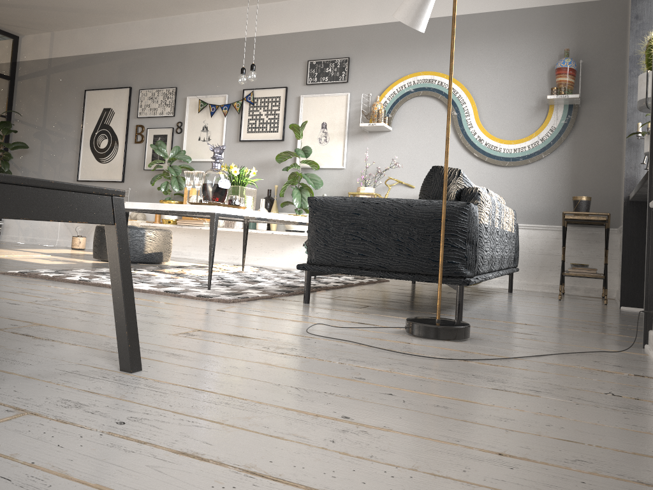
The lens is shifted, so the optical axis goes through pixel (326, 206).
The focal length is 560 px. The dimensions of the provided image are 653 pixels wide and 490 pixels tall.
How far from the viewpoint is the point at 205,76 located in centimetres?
680

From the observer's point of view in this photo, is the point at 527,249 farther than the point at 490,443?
Yes

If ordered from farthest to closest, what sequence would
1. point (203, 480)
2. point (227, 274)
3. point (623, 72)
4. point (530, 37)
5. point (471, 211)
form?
point (530, 37) → point (623, 72) → point (227, 274) → point (471, 211) → point (203, 480)

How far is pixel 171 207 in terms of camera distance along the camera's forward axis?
344cm

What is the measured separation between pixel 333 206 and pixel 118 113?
208 inches

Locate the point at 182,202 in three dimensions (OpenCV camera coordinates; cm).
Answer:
(-167, -4, 655)

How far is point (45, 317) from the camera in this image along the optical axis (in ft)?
6.94

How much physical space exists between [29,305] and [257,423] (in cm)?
170

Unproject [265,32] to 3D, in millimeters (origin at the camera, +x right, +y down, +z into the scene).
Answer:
(-700, -1994, 6484)

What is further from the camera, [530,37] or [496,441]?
[530,37]

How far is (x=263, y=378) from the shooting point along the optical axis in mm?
1447

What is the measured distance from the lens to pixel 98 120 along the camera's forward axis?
745 cm

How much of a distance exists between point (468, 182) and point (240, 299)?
137 centimetres

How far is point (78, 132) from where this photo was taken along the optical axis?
7.62 metres

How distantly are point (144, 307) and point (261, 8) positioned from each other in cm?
483

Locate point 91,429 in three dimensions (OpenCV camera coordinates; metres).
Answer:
(-0.42, 0.40, 1.02)

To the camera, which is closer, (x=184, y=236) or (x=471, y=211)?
(x=471, y=211)

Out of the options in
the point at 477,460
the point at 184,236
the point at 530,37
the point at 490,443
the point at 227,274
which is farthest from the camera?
the point at 184,236

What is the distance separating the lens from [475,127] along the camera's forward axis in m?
5.37

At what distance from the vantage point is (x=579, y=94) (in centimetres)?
489

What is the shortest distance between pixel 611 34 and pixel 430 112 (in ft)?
5.61

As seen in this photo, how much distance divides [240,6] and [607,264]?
15.7 feet

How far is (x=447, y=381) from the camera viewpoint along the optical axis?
1.53m
